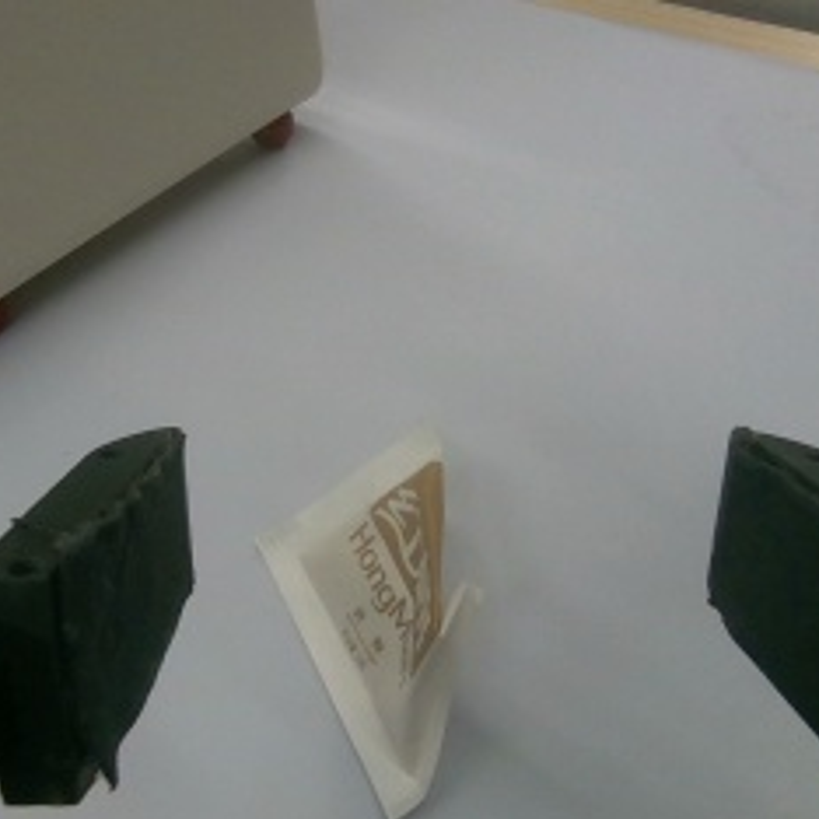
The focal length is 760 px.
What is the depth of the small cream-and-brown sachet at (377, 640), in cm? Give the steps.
Actual size ≈ 3.6 cm
Edge pixels: (316, 670), (467, 597)
Apparent size = √((467 - 316)² + (670 - 597)²) = 168 px
Depth = focal length · actual size / apparent size = 760 · 3.6 / 168 = 16.3 cm
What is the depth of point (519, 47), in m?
0.314
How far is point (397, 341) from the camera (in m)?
0.216
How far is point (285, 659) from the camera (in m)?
0.162
